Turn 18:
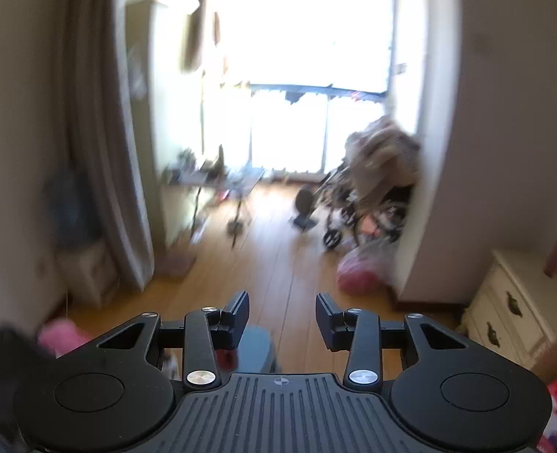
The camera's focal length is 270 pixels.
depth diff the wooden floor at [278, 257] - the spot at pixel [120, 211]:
0.6 m
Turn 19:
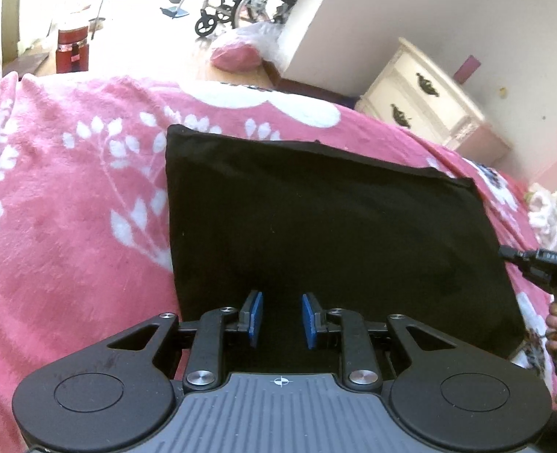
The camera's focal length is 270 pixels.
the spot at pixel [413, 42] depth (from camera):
1.0 m
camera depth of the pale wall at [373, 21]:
0.9 m
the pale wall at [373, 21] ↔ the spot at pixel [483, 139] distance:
0.7 m
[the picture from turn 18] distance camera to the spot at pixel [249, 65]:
2.4 m
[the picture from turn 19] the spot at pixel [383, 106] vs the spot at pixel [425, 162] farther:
the spot at pixel [383, 106]
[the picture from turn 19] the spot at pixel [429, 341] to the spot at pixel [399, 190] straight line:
0.2 m
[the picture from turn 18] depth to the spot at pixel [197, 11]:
1.5 m
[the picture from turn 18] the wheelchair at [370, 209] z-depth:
1.5 m
